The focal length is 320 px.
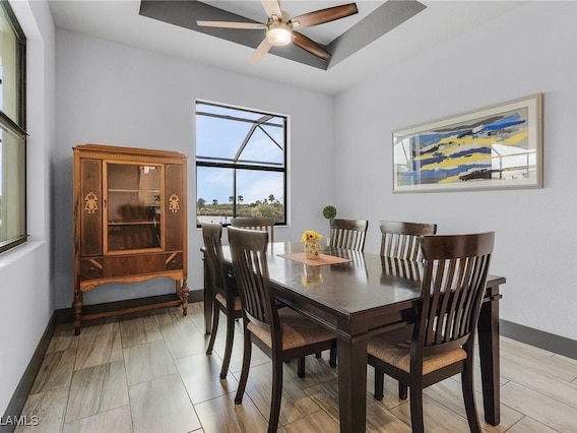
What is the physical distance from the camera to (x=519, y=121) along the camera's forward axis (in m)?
2.66

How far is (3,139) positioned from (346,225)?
2542 mm

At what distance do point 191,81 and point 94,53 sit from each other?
963mm

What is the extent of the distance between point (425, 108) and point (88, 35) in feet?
11.7

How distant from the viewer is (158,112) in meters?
3.55

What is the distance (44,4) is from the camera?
2.55 m

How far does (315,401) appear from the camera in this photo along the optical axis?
72.6 inches

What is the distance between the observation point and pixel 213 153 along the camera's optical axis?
406cm

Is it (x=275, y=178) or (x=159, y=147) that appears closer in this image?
(x=159, y=147)

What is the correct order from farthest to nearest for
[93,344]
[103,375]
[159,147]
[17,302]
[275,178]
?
[275,178] > [159,147] > [93,344] > [103,375] > [17,302]

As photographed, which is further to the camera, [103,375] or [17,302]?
[103,375]

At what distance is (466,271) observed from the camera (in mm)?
1339

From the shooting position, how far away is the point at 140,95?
346cm

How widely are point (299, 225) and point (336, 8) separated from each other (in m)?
2.84

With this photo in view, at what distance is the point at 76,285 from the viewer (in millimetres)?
2840

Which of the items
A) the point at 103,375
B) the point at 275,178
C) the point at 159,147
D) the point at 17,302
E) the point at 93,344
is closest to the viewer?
the point at 17,302

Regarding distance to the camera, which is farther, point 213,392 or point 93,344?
point 93,344

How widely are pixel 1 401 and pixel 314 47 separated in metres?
3.07

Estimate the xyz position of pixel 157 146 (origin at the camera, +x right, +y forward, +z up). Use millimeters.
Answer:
(-1456, 3558, 778)

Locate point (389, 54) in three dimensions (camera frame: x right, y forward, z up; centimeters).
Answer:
(113, 351, 181)

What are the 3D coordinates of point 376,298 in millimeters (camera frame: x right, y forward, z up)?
(373, 1334, -346)

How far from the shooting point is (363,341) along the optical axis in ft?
3.98

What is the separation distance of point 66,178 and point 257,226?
6.28 ft
